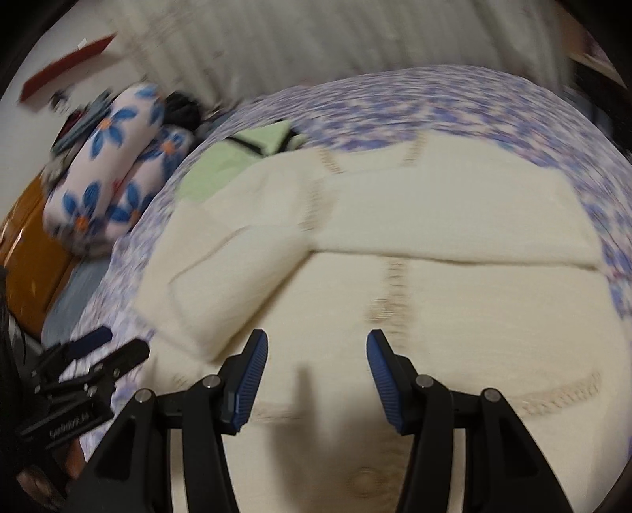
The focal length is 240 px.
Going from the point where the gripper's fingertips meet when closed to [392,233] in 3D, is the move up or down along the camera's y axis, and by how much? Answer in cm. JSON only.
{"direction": "up", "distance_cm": 7.6}

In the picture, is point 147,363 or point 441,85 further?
point 441,85

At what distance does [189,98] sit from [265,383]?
1.312 meters

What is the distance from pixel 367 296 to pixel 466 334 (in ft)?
0.296

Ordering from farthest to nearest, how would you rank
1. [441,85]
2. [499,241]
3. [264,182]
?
[441,85]
[264,182]
[499,241]

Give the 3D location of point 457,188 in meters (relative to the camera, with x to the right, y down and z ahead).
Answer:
(0.173, -0.102, 0.249)

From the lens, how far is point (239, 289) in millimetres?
218

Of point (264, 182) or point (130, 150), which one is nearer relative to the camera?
point (264, 182)

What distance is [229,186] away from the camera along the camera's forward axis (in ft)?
1.260

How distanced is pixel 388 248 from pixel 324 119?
0.466 metres

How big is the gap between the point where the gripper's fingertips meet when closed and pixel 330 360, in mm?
55

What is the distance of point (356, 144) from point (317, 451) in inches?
17.87

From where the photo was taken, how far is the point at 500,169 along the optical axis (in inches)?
9.54

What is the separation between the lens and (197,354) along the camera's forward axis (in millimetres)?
208

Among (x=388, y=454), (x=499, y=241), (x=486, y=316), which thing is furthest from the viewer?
(x=499, y=241)

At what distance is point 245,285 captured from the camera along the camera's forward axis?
0.724 ft

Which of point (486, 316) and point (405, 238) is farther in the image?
point (405, 238)

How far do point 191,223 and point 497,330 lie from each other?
0.415m

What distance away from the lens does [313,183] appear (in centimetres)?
34.3

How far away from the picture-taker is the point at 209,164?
0.491 m

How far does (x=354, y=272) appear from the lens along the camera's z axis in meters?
0.228

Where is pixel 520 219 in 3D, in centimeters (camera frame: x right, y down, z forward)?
(22.4, -5.7, 19.1)

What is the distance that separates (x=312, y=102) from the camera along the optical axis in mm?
674

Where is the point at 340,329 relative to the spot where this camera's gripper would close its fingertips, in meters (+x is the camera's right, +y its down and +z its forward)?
(0.018, 0.010, 0.062)

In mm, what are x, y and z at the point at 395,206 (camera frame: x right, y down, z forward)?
(90, -75, 261)

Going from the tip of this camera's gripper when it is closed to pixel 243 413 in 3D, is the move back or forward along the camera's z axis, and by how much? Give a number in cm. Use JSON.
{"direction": "back", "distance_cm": 5.7}

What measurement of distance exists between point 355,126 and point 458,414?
1.752 ft
